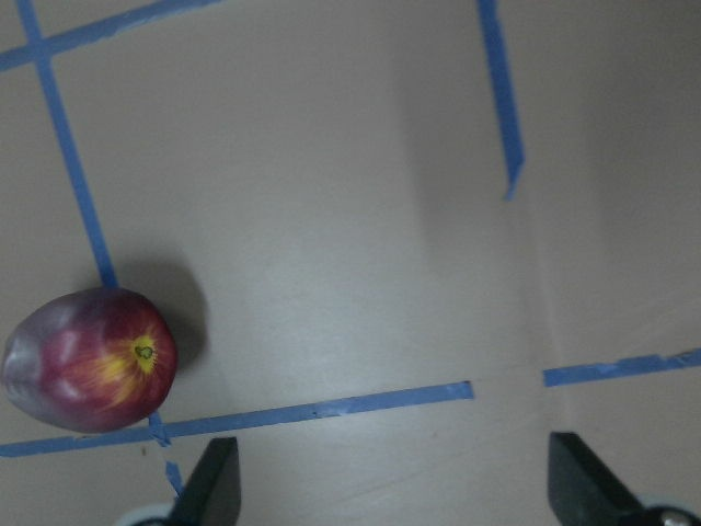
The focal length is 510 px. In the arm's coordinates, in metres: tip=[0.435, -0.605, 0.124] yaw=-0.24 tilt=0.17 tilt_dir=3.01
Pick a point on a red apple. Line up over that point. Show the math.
Red apple: pixel (91, 361)
Spot straight below the gripper: (412, 336)
Error right in the image ~ -0.150 m
Error up in the image ~ 0.003 m
Image right, in the arm's axes = (cos(yaw), sin(yaw)) = (cos(-0.24), sin(-0.24)) = (0.971, -0.238)
Image up, in the arm's axes = (-sin(yaw), cos(yaw)) = (0.238, 0.971)
Move = error right * image right + error up * image up = -0.150 * (0.971, -0.238) + 0.003 * (0.238, 0.971) = (-0.145, 0.039) m
Goal = tip + move = (0.435, -0.605) + (-0.145, 0.039) = (0.290, -0.566) m
Distance to move = sqrt((-0.145)**2 + 0.039**2) = 0.150 m
Lined up already (within 0.02 m)? 0.150 >= 0.02, so no
